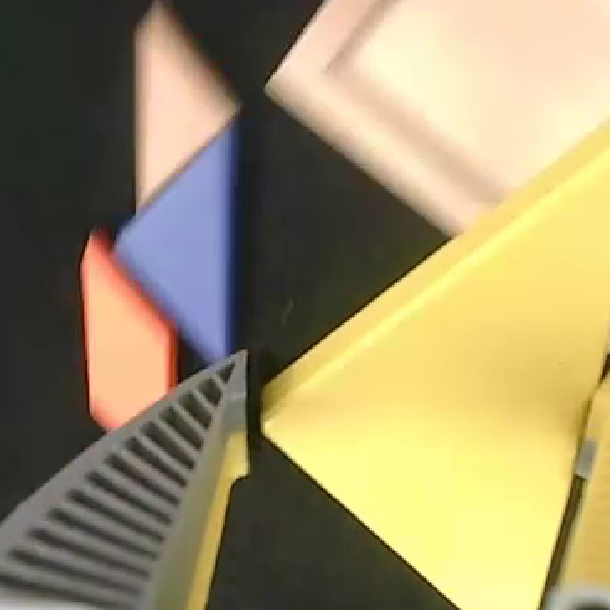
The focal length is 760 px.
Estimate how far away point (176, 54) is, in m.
0.202
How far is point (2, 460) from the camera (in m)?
0.255
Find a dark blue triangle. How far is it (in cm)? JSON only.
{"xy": [191, 250], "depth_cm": 20.9}
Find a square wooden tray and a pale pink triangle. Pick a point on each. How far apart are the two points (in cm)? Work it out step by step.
Square wooden tray: pixel (359, 101), depth ≈ 19.3 cm
Pale pink triangle: pixel (176, 82), depth ≈ 20.1 cm
Offset across the image ≈ 4.8 cm
Depth offset = 20.1 − 19.3 = 0.8 cm
Straight-line distance = √(offset across the image² + depth offset²) = √(4.8² + 0.8²) = 4.9 cm
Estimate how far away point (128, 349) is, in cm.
22.3
